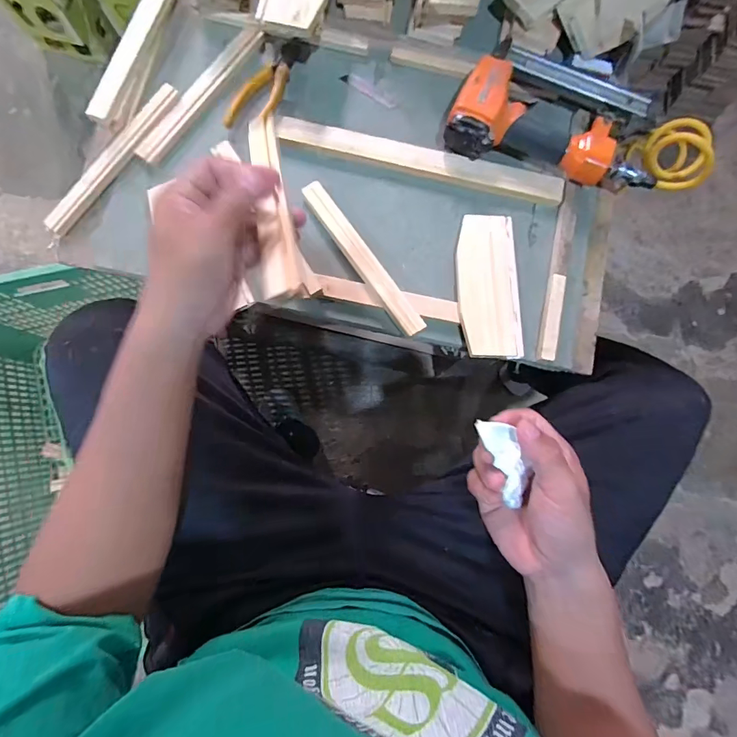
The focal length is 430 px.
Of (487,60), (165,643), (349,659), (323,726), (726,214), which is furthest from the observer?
(726,214)

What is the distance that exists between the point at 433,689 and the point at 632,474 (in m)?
0.295

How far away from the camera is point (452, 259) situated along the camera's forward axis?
54.0 cm

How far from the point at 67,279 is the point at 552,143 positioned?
77.3 cm

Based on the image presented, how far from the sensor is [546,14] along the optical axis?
54.9 cm

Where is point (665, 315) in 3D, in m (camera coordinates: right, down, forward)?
(0.726, -0.130, 1.044)

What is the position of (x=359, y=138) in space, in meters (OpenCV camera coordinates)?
(-0.011, -0.291, 0.539)

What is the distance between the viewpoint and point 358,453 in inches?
37.95

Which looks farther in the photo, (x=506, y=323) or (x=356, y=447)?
(x=356, y=447)

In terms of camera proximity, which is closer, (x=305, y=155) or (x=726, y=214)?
(x=305, y=155)

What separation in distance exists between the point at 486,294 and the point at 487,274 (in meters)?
0.025

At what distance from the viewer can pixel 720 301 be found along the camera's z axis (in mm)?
1064

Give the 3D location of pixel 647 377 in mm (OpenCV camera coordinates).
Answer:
(314, 11, 480)

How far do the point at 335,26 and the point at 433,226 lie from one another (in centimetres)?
30.2

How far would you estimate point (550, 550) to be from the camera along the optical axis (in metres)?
0.317

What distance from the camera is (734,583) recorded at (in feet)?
3.098

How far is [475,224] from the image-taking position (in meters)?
0.532

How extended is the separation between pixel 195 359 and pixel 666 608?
113.5cm

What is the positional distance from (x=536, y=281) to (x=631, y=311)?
650 millimetres

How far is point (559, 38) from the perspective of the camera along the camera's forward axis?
22.65 inches

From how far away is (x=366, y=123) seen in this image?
0.569 meters

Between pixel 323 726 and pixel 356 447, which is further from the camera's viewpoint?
pixel 356 447

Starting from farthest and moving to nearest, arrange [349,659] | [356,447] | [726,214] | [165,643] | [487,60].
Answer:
[726,214] > [356,447] > [487,60] > [165,643] > [349,659]
